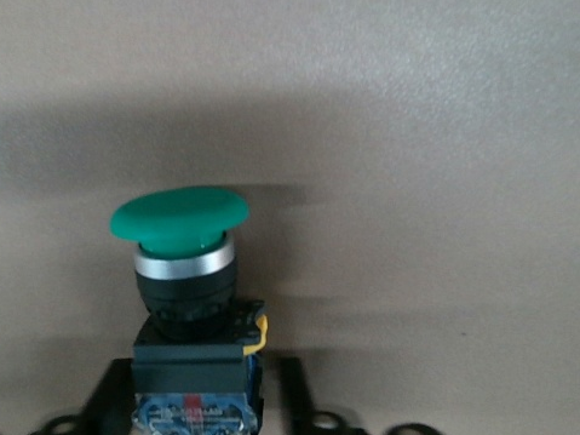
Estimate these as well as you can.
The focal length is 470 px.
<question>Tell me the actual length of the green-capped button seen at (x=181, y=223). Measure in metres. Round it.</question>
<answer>0.04</answer>
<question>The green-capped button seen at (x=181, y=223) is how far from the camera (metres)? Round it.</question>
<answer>0.12</answer>
